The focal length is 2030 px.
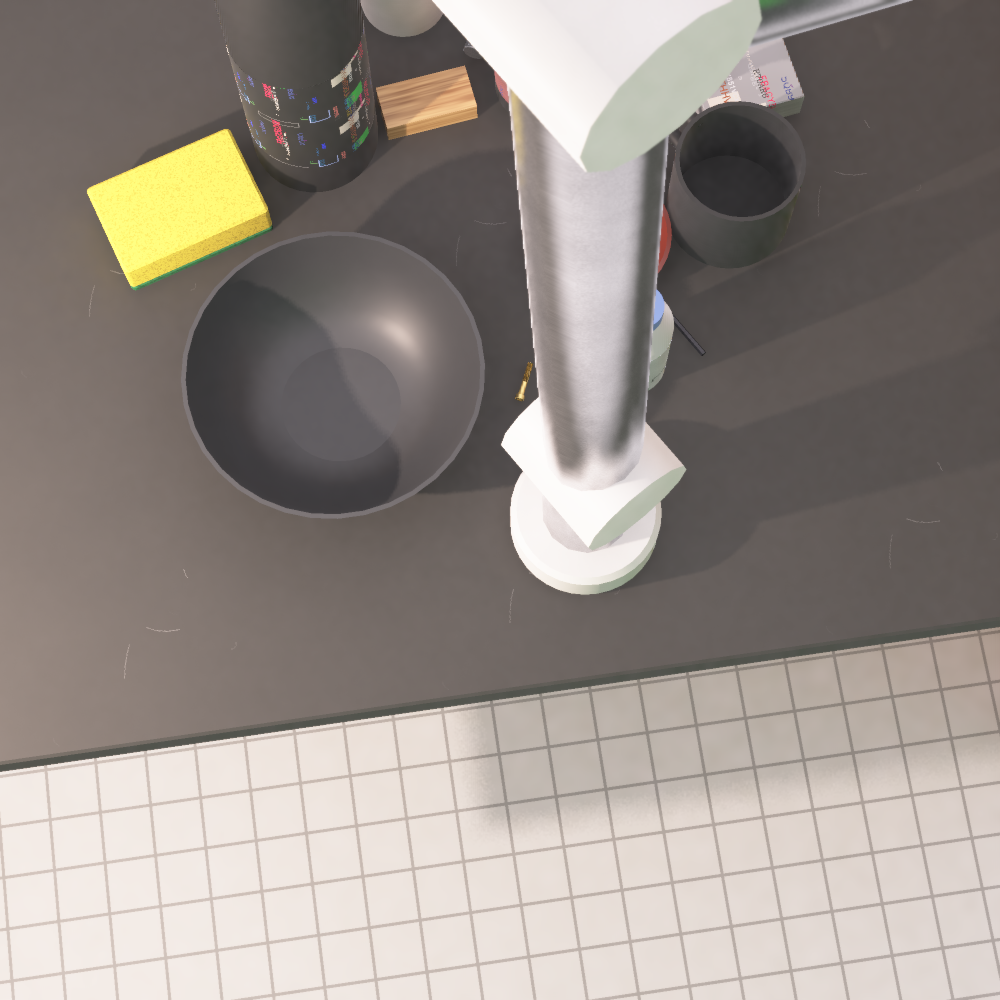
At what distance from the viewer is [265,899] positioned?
2.007 meters

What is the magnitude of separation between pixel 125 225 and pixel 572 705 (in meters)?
0.857

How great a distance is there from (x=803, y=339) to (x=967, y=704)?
790 millimetres

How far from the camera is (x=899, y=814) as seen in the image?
2027mm

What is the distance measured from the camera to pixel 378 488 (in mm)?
1334

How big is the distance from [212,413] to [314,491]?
3.31 inches

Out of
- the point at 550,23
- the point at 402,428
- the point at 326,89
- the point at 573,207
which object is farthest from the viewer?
the point at 402,428

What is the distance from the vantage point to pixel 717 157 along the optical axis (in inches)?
55.76

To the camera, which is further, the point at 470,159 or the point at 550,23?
the point at 470,159

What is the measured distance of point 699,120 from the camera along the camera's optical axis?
52.87 inches

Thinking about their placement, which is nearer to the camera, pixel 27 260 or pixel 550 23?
pixel 550 23

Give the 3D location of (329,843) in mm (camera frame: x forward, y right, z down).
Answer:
(2021, -170, 343)

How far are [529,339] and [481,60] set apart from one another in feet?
0.701

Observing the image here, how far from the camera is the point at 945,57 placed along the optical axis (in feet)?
4.727

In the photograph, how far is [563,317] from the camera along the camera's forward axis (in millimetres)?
875

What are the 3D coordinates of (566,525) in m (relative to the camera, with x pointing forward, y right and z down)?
(1.258, 0.041, 0.016)

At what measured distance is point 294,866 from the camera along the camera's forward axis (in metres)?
2.015
